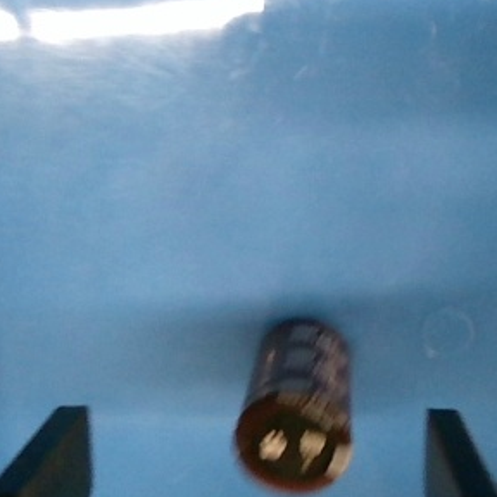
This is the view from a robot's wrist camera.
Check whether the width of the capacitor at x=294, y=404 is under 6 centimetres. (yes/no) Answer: yes
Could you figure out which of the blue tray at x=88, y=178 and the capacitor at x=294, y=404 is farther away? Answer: the blue tray
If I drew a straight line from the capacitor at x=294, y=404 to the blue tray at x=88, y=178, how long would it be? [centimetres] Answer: 9.3 centimetres
